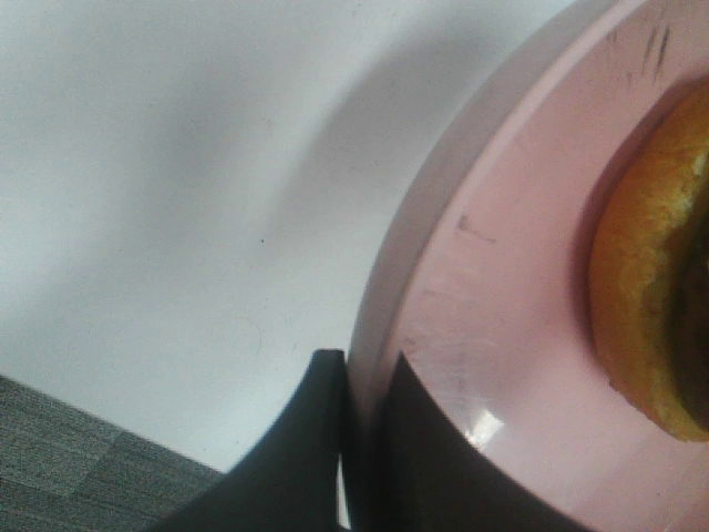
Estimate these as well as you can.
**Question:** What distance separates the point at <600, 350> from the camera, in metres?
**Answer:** 0.134 m from the camera.

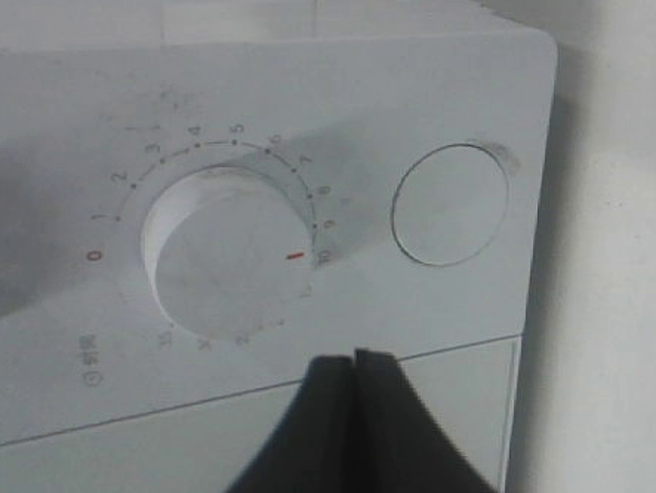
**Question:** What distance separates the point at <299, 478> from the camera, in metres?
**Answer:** 0.081 m from the camera.

